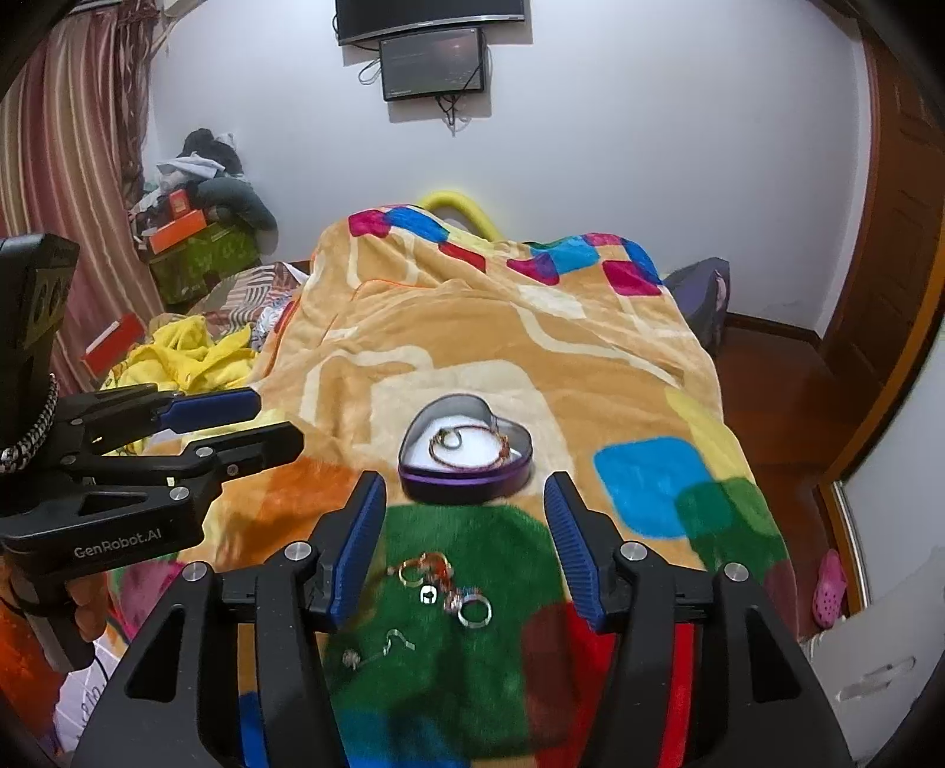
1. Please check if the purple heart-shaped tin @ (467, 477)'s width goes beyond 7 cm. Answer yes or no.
Yes.
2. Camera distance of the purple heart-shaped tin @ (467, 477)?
24.7 cm.
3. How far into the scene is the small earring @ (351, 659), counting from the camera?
16.6 cm.
